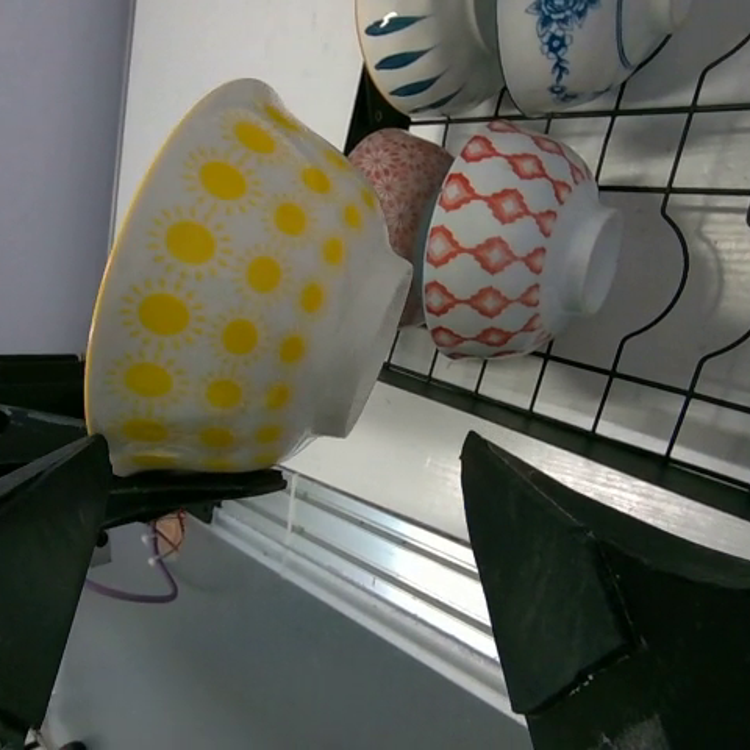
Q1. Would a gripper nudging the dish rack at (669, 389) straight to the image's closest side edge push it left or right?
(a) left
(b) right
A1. (b) right

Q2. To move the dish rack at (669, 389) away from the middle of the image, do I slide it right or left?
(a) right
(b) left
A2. (a) right

